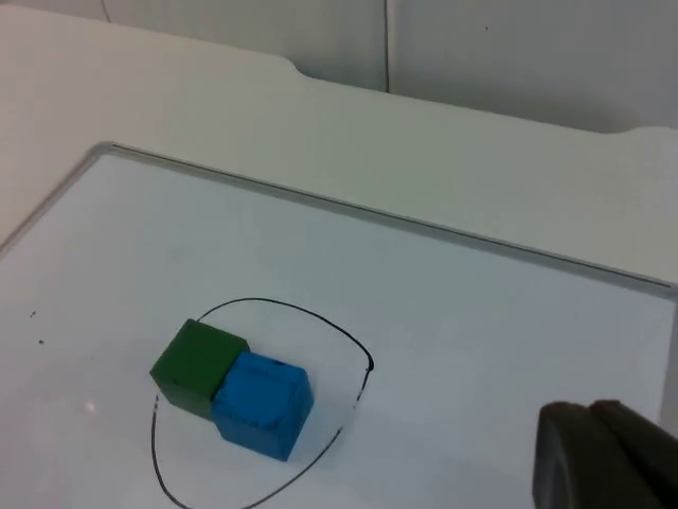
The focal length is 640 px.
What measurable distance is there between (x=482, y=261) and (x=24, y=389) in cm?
38.1

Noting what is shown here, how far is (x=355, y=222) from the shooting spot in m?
0.59

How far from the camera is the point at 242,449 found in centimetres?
45.7

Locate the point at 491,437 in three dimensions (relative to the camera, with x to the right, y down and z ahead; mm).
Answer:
(107, 115, 452)

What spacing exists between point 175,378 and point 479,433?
8.42 inches

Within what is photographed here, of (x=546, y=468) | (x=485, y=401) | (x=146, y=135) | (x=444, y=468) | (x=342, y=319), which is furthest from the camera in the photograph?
(x=146, y=135)

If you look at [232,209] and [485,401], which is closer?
[485,401]

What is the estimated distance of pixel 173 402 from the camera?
47.4 cm

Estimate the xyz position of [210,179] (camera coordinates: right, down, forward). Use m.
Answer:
(-0.126, -0.092, 0.640)

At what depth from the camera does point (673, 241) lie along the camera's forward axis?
55.9cm

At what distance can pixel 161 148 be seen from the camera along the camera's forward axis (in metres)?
0.68

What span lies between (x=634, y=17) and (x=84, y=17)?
663mm

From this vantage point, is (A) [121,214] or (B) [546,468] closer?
(B) [546,468]

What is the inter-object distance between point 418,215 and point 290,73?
0.27m

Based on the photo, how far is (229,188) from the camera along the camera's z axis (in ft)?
2.07

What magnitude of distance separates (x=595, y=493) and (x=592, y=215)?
1.775 ft

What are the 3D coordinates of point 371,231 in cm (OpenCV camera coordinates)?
(3.1, -3.7, 58.4)

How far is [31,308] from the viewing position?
0.55 metres

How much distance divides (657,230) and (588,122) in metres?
0.17

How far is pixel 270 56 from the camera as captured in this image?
778mm

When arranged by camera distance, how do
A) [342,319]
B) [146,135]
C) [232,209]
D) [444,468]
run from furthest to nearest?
[146,135]
[232,209]
[342,319]
[444,468]

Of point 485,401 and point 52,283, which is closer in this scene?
point 485,401

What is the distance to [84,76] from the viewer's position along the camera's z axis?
2.526ft
